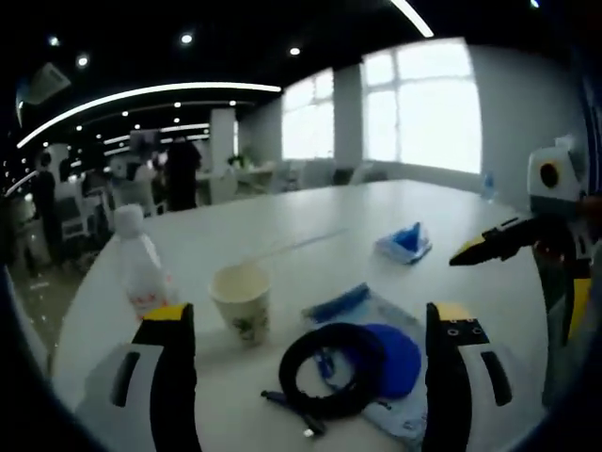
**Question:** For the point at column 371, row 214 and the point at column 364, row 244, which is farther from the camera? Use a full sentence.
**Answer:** Of the two, the point at column 371, row 214 and the point at column 364, row 244, the farther is the point at column 371, row 214.

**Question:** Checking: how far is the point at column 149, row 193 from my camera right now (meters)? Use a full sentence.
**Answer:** The image puts the point at column 149, row 193 at a depth of 1.7 meters.

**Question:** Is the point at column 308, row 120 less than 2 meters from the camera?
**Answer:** no

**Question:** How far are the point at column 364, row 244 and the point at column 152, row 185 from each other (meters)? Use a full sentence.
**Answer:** A string stretched from the point at column 364, row 244 to the point at column 152, row 185 would measure 2.3 meters.

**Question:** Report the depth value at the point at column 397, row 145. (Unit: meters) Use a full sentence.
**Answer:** From the lens, the point at column 397, row 145 is about 2.4 meters away.

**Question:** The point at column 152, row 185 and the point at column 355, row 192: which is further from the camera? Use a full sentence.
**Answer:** Comparing the point at column 152, row 185 with the point at column 355, row 192, the object at greater depth is the point at column 152, row 185.

